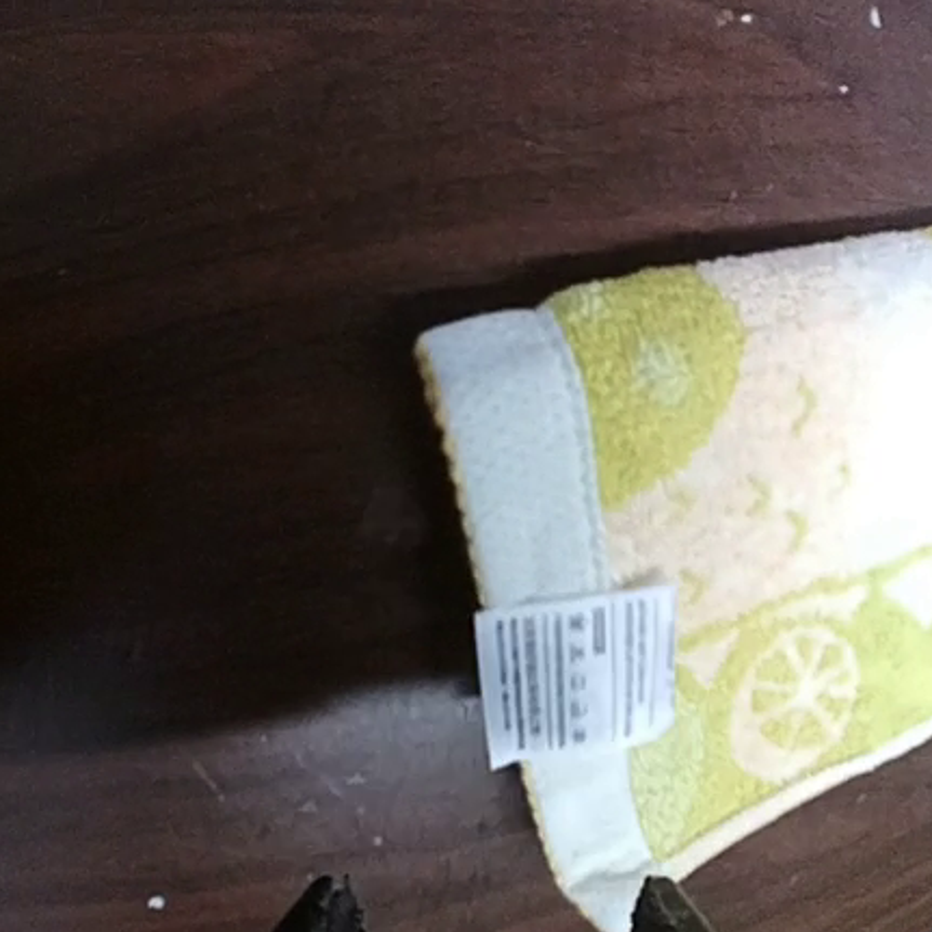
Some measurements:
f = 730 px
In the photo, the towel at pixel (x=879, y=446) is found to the right of the gripper.
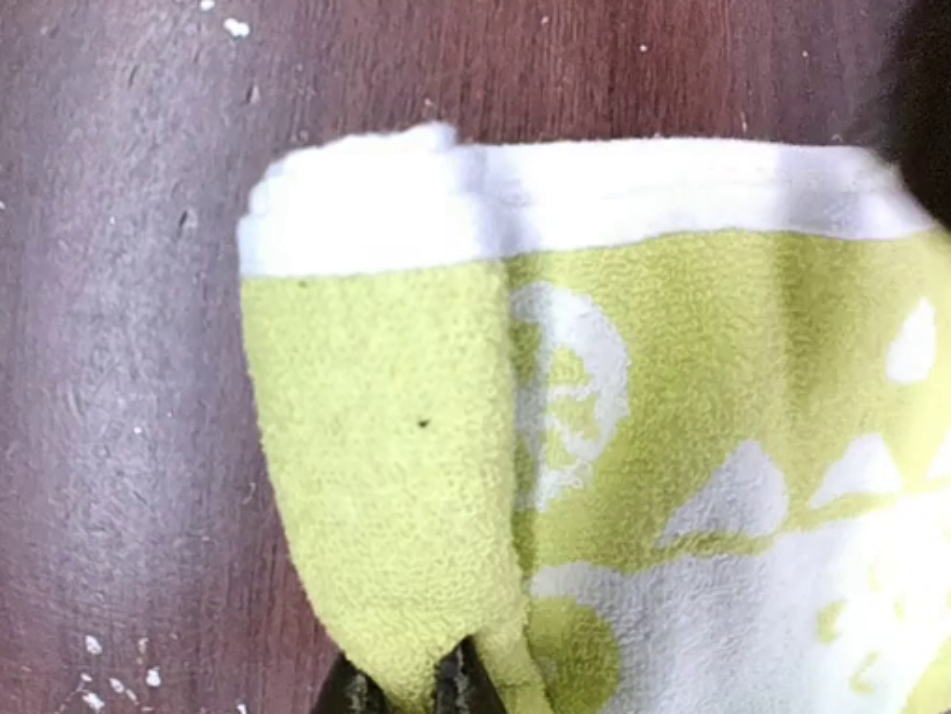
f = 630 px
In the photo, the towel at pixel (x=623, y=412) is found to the right of the gripper.
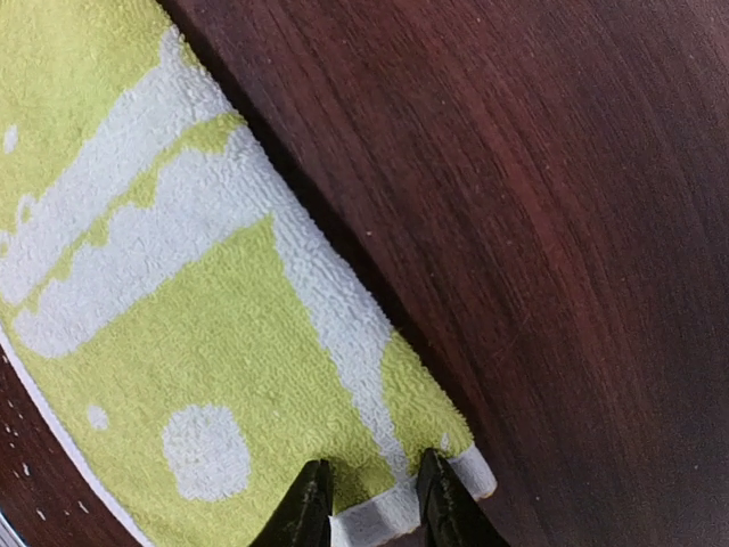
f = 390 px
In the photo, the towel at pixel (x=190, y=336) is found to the left of the gripper.
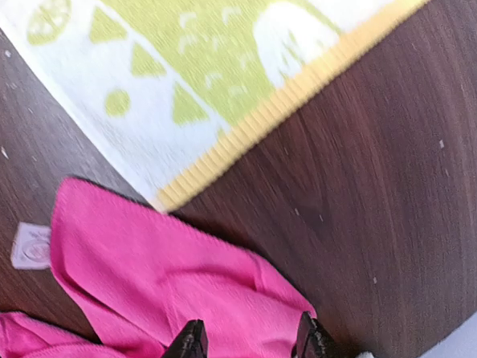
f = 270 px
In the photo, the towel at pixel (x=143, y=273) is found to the left of the gripper.
